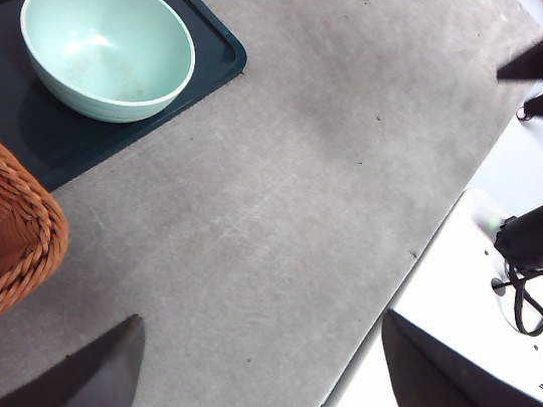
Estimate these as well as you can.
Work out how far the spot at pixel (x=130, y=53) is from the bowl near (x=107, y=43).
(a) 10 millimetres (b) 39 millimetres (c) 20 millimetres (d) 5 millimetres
(c) 20 millimetres

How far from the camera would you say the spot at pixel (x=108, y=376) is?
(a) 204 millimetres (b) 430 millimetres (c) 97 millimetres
(c) 97 millimetres

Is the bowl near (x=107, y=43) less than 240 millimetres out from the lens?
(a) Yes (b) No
(b) No

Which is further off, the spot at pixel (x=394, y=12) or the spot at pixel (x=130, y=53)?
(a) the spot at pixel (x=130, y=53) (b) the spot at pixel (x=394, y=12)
(b) the spot at pixel (x=394, y=12)

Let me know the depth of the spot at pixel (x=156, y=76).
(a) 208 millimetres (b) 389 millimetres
(b) 389 millimetres

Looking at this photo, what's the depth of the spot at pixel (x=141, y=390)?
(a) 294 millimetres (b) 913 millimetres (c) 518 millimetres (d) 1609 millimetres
(a) 294 millimetres

